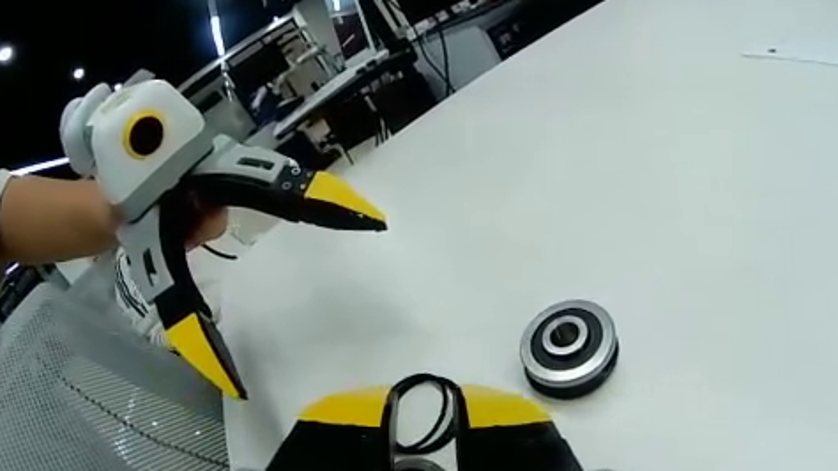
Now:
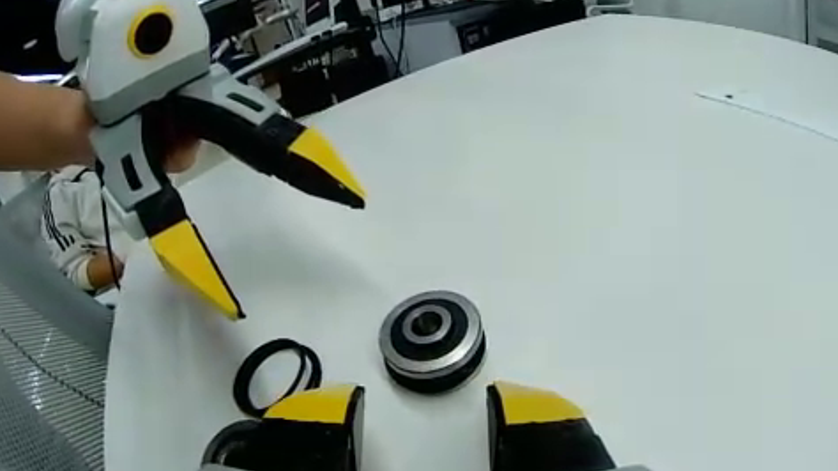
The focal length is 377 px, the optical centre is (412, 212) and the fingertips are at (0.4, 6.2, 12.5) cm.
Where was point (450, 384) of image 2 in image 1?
[589, 388]
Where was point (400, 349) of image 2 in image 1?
[541, 361]
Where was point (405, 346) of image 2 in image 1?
[546, 357]
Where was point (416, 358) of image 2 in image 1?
[557, 368]
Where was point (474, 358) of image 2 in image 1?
[610, 363]
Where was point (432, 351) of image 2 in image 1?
[572, 360]
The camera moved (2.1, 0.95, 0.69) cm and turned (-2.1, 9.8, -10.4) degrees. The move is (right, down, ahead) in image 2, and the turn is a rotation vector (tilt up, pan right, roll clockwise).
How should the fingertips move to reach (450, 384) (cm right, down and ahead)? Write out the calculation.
In image 1: (589, 388)
Lens distortion: too large to triangulate
Depth by eye ~ 13.2 cm
Right of the camera ~ 1.4 cm
Down from the camera ~ 6.5 cm
Offset = (right, down, depth) - fingertips = (1.4, 6.5, 13.2) - (0.4, 6.2, 12.5) = (1.0, 0.3, 0.7) cm
Would the fingertips close on that exact spot? maybe
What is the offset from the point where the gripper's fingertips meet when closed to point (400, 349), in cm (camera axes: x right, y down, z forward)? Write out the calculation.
In image 1: (541, 361)
Lens distortion: too large to triangulate
Depth by eye ~ 13.8 cm
Right of the camera ~ -0.5 cm
Down from the camera ~ 5.3 cm
Offset = (right, down, depth) - fingertips = (-0.5, 5.3, 13.8) - (0.4, 6.2, 12.5) = (-0.9, -0.9, 1.3) cm
Would the fingertips close on that exact spot? maybe
